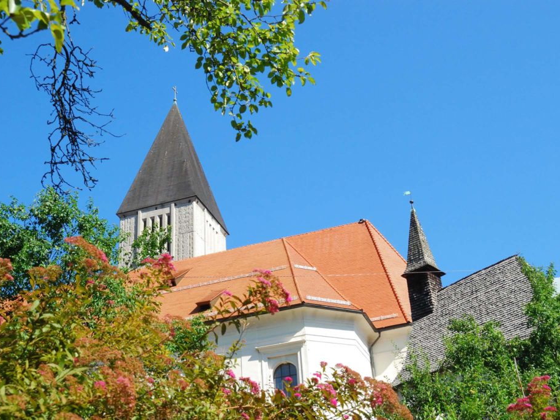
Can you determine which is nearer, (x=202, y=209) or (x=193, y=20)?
(x=193, y=20)

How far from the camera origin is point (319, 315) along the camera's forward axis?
2108cm

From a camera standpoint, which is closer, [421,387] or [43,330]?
[43,330]

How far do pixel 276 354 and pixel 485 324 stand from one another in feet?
20.7

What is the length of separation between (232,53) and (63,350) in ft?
16.9

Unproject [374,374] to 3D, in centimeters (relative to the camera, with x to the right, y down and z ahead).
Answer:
(314, 544, 2216)

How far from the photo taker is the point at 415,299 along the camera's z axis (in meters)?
23.4

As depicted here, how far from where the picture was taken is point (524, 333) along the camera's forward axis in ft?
59.1

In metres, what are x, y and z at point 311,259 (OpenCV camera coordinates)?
(1.30, 2.01, 27.30)

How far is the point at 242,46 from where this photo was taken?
8.51 m

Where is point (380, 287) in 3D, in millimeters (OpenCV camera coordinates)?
(3719, 2851, 24640)

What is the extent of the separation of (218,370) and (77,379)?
1.37 meters

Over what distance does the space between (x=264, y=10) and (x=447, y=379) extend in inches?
456

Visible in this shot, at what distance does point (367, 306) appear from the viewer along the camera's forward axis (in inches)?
935

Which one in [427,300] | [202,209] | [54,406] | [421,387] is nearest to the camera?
[54,406]

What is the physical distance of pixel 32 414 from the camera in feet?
12.4

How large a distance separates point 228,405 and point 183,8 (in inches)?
206

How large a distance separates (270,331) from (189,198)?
39054 millimetres

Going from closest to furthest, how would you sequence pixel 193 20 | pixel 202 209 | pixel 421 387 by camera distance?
pixel 193 20 < pixel 421 387 < pixel 202 209

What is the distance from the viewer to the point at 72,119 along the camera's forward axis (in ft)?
23.9

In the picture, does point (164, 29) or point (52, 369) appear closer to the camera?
point (52, 369)

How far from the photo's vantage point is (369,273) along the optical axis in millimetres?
25487

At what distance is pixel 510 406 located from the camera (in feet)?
27.8
